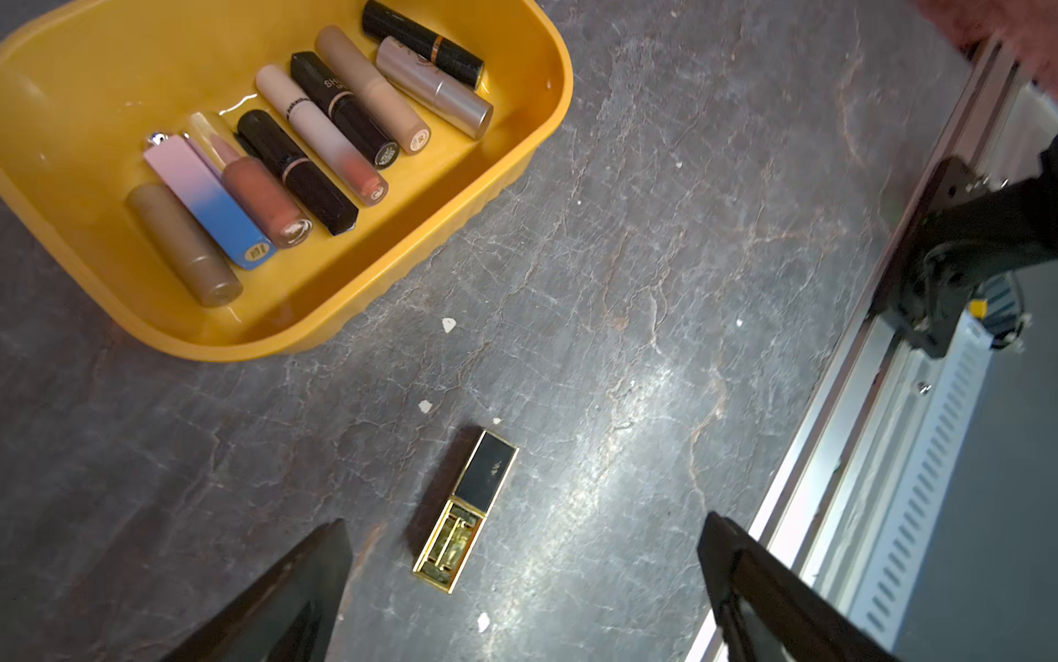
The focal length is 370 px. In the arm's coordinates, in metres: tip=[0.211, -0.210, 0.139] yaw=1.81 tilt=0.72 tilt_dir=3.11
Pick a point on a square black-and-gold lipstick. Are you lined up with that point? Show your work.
Square black-and-gold lipstick: pixel (466, 509)
Where the gripper would land, going straight down: (479, 475)
Gap right in the picture ≈ -0.007 m
Gap up in the picture ≈ -0.016 m
Picture right, in the arm's axes = (cos(yaw), sin(yaw)) = (cos(1.81), sin(1.81)) = (-0.237, 0.972)
Picture up, in the arm's axes = (-sin(yaw), cos(yaw)) = (-0.972, -0.237)
Move = gap right × picture right + gap up × picture up = -0.007 × (-0.237, 0.972) + (-0.016) × (-0.972, -0.237) = (0.017, -0.003) m
New position = tip + move = (0.211, -0.210) + (0.017, -0.003) = (0.228, -0.213) m
Length of the move = √(0.017² + (-0.003)²) = 0.017 m
Lined up (within 0.02 m)? 0.017 < 0.02, so yes
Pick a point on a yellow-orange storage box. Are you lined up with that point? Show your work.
Yellow-orange storage box: pixel (400, 258)
Where the gripper would land, going straight down: (479, 475)
Gap right in the picture ≈ -0.043 m
Gap up in the picture ≈ 0.095 m
Picture right, in the arm's axes = (cos(yaw), sin(yaw)) = (cos(1.81), sin(1.81)) = (-0.237, 0.972)
Picture up, in the arm's axes = (-sin(yaw), cos(yaw)) = (-0.972, -0.237)
Move = gap right × picture right + gap up × picture up = -0.043 × (-0.237, 0.972) + 0.095 × (-0.972, -0.237) = (-0.082, -0.064) m
New position = tip + move = (0.211, -0.210) + (-0.082, -0.064) = (0.129, -0.274) m
Length of the move = √((-0.082)² + (-0.064)²) = 0.104 m
Lined up (within 0.02 m)? 0.104 ≥ 0.02, so no
